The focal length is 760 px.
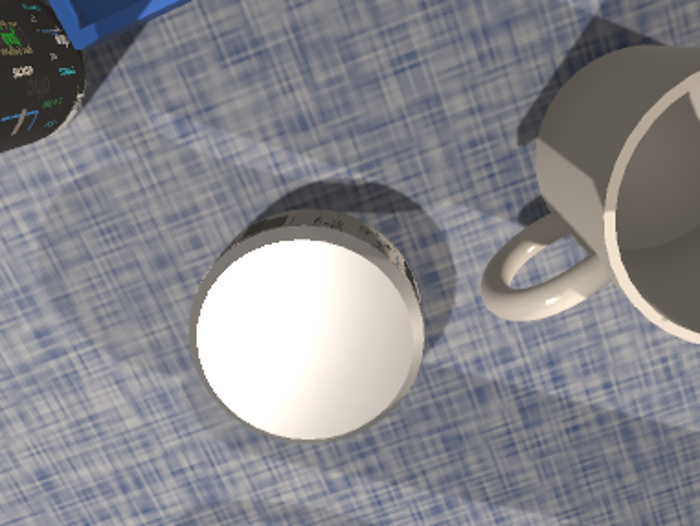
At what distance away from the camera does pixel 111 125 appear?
0.29m

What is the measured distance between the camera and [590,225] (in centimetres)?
21.0

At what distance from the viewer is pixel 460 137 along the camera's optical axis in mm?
285

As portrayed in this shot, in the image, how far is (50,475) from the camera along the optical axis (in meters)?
0.33

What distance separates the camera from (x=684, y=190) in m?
0.28

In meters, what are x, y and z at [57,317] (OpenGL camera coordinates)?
(-0.116, -0.022, -0.313)

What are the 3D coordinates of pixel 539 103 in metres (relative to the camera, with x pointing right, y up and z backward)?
(0.071, 0.059, -0.280)

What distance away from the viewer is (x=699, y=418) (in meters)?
0.31

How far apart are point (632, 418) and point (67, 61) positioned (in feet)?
0.85

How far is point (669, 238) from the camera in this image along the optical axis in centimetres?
28.8

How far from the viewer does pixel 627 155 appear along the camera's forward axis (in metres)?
0.19

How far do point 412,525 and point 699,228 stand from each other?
0.17 meters

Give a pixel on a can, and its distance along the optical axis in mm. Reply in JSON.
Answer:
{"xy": [307, 326], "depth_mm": 272}
